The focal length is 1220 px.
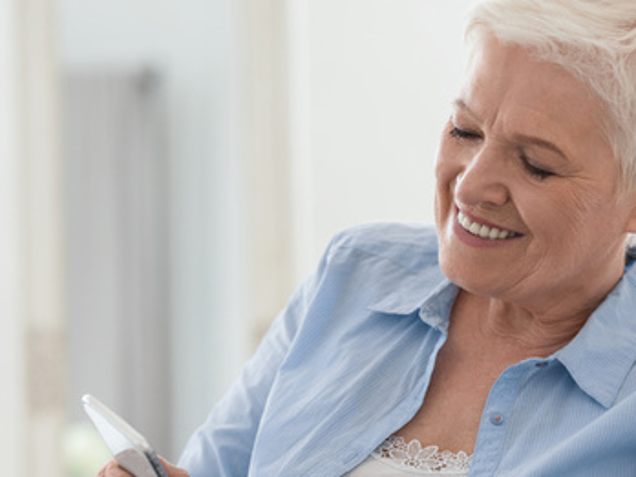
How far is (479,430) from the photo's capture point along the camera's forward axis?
114 cm

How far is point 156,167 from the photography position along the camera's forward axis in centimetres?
341

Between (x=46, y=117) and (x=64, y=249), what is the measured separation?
365mm

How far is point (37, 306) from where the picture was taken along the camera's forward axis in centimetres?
331

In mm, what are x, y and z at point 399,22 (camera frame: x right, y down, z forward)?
(215, -575, 3330)

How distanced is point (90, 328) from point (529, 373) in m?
2.35

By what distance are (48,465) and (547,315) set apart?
2330 mm

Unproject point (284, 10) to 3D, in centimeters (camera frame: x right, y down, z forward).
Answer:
(-10, -64, 347)

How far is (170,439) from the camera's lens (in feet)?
11.1

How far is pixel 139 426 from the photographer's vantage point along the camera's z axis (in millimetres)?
3357

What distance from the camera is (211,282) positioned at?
344cm

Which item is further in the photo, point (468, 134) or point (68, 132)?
point (68, 132)

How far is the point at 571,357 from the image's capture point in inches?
44.9

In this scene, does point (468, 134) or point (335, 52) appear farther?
point (335, 52)

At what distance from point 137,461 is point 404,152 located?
2366 mm

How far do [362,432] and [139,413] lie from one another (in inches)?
88.9

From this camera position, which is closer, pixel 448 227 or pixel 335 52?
pixel 448 227

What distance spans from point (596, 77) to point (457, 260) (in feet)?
0.70

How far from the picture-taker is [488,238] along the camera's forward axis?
1.21 m

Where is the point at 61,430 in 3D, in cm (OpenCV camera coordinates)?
(-71, 53, 331)

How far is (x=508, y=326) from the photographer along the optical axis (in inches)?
49.6
